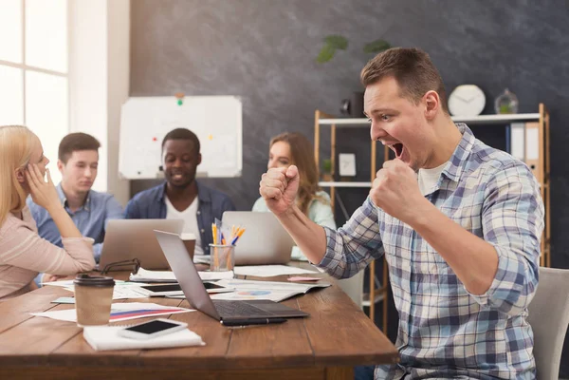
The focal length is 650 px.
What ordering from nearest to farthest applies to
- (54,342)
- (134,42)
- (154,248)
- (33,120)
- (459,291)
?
(54,342), (459,291), (154,248), (33,120), (134,42)

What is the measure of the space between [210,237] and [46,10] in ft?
5.76

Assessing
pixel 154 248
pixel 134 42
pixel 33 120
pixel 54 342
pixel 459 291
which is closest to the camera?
pixel 54 342

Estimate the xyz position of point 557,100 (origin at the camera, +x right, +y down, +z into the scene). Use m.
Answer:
(1.75, -0.58, 4.16)

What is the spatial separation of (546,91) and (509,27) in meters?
0.49

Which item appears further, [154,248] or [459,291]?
[154,248]

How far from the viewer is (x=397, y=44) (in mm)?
4355

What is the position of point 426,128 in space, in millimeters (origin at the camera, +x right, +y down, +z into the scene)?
(353, -152, 1611)

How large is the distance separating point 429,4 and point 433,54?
0.34m

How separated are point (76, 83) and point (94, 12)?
0.47m

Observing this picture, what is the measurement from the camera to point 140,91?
15.0 feet

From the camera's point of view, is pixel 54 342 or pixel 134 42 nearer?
pixel 54 342

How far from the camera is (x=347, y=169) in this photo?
13.9 ft

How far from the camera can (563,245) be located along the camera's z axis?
13.6 feet

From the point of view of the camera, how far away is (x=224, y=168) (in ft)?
13.8

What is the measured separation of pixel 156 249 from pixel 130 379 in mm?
1256

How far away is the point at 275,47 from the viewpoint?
14.6 ft

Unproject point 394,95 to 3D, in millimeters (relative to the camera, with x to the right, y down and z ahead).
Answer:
(271, -234, 1604)

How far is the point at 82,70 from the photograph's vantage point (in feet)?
13.8

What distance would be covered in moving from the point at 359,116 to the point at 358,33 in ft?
2.12

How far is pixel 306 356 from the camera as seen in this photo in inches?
43.1

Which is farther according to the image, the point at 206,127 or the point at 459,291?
the point at 206,127

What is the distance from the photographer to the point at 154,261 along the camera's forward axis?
7.77 ft
